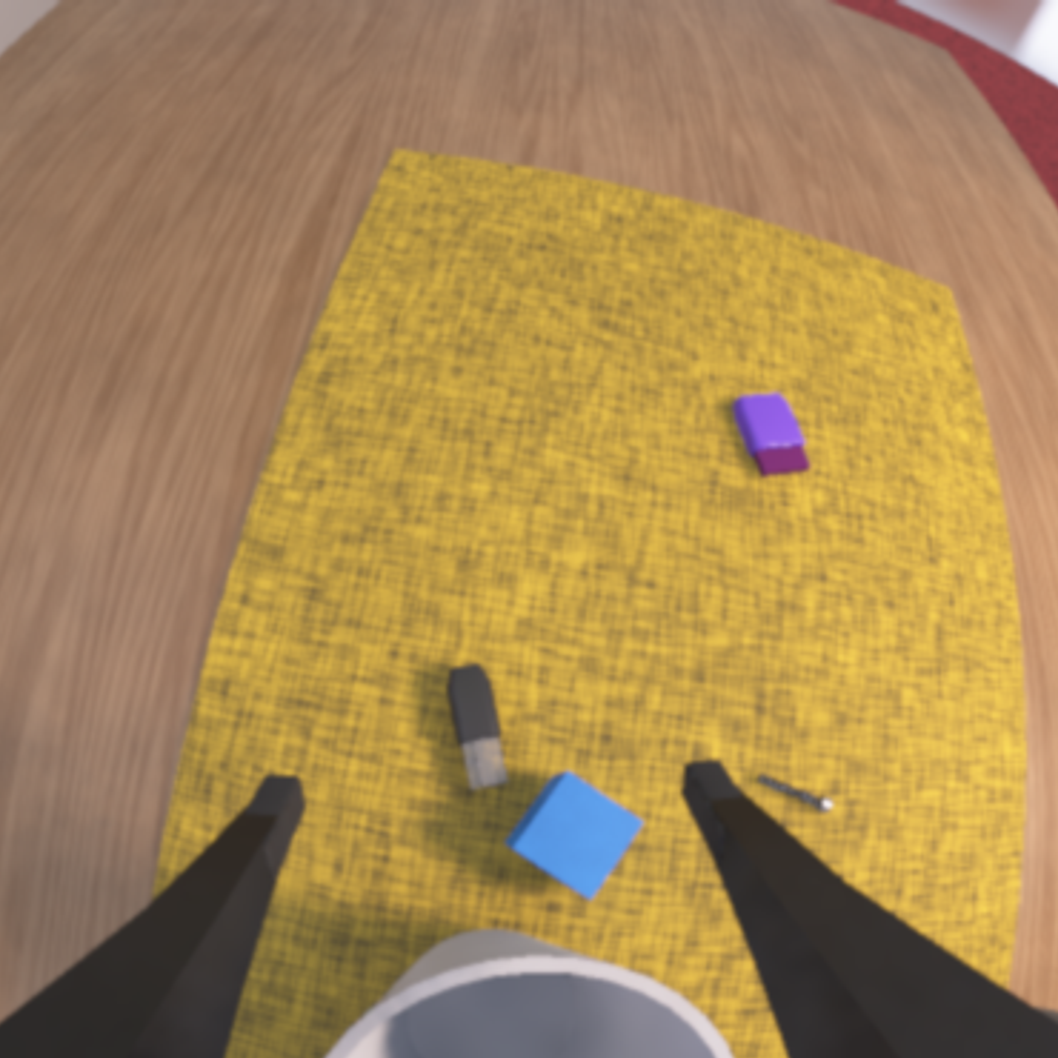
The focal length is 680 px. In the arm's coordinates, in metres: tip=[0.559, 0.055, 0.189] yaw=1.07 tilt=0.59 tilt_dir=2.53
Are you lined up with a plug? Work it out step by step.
Plug: at (476, 724)
Where the gripper would land: (470, 799)
Error right in the image ≈ 0.002 m
Error up in the image ≈ 0.024 m
Image right, in the arm's axes = (cos(yaw), sin(yaw)) = (cos(1.07), sin(1.07)) = (0.480, 0.877)
Image up, in the arm's axes = (-sin(yaw), cos(yaw)) = (-0.877, 0.480)
Move = error right * image right + error up * image up = 0.002 * (0.480, 0.877) + 0.024 * (-0.877, 0.480) = (-0.020, 0.013) m
Target = tip + move = (0.559, 0.055) + (-0.020, 0.013) = (0.539, 0.068) m
Distance to move = sqrt((-0.020)^2 + 0.013^2) = 0.024 m
Lined up (within 0.02 m)? 0.024 >= 0.02, so no
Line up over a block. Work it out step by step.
Block: at (573, 833)
Where the gripper would land: (470, 799)
Error right in the image ≈ 0.028 m
Error up in the image ≈ -0.012 m
Image right, in the arm's axes = (cos(yaw), sin(yaw)) = (cos(1.07), sin(1.07)) = (0.480, 0.877)
Image up, in the arm's axes = (-sin(yaw), cos(yaw)) = (-0.877, 0.480)
Move = error right * image right + error up * image up = 0.028 * (0.480, 0.877) + (-0.012) * (-0.877, 0.480) = (0.024, 0.019) m
Target = tip + move = (0.559, 0.055) + (0.024, 0.019) = (0.583, 0.074) m
Distance to move = sqrt(0.024^2 + 0.019^2) = 0.031 m
Lined up before moving (within 0.02 m)? 0.031 >= 0.02, so no
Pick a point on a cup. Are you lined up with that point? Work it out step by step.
Cup: at (527, 1030)
Where the gripper would land: (470, 799)
Error right in the image ≈ 0.016 m
Error up in the image ≈ -0.081 m
Image right, in the arm's axes = (cos(yaw), sin(yaw)) = (cos(1.07), sin(1.07)) = (0.480, 0.877)
Image up, in the arm's axes = (-sin(yaw), cos(yaw)) = (-0.877, 0.480)
Move = error right * image right + error up * image up = 0.016 * (0.480, 0.877) + (-0.081) * (-0.877, 0.480) = (0.079, -0.025) m
Target = tip + move = (0.559, 0.055) + (0.079, -0.025) = (0.638, 0.030) m
Distance to move = sqrt(0.079^2 + (-0.025)^2) = 0.083 m
Lined up (within 0.02 m)? 0.083 >= 0.02, so no
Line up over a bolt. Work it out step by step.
Bolt: at (796, 793)
Where the gripper would land: (470, 799)
Error right in the image ≈ 0.117 m
Error up in the image ≈ -0.008 m
Image right, in the arm's axes = (cos(yaw), sin(yaw)) = (cos(1.07), sin(1.07)) = (0.480, 0.877)
Image up, in the arm's axes = (-sin(yaw), cos(yaw)) = (-0.877, 0.480)
Move = error right * image right + error up * image up = 0.117 * (0.480, 0.877) + (-0.008) * (-0.877, 0.480) = (0.063, 0.099) m
Target = tip + move = (0.559, 0.055) + (0.063, 0.099) = (0.622, 0.154) m
Distance to move = sqrt(0.063^2 + 0.099^2) = 0.117 m
Lined up before moving (within 0.02 m)? 0.117 >= 0.02, so no
